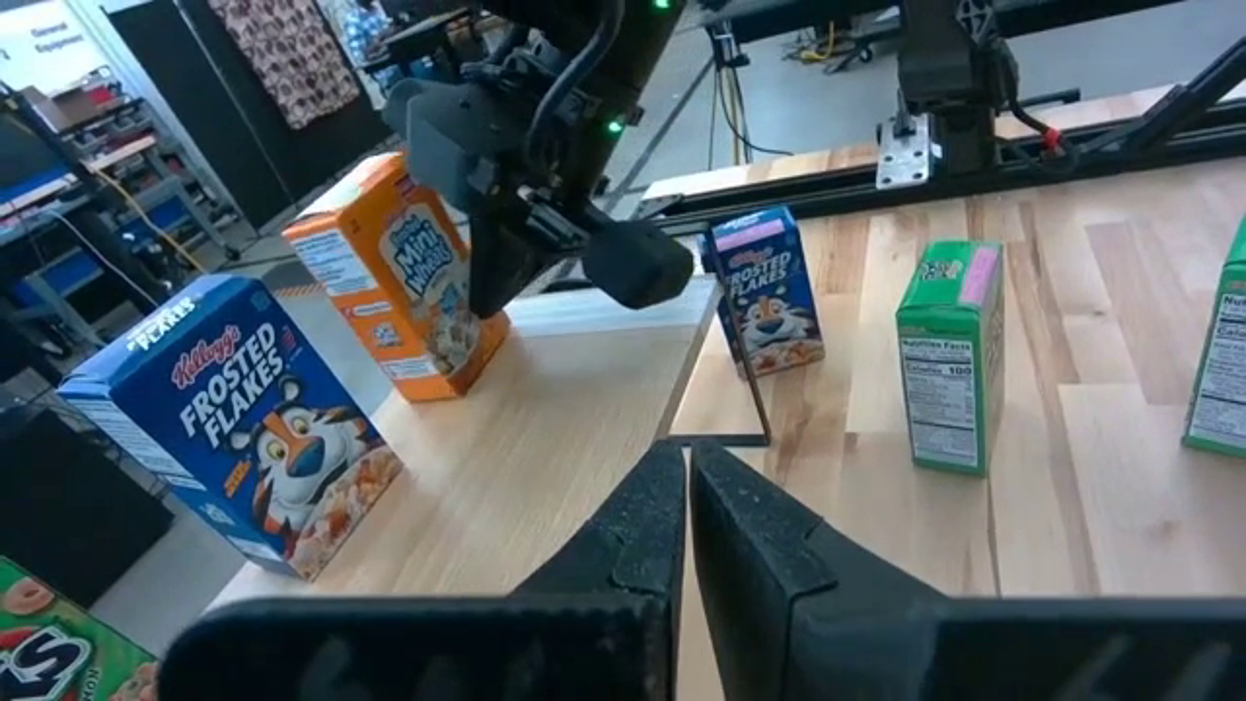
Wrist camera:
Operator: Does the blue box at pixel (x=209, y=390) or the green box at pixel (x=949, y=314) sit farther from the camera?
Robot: the green box
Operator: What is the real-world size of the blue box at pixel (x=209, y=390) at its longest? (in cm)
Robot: roughly 12.6 cm
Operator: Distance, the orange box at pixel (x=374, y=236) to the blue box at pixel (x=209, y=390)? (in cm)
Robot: roughly 11.2 cm
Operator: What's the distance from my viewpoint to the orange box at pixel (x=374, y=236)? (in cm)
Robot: roughly 32.2 cm
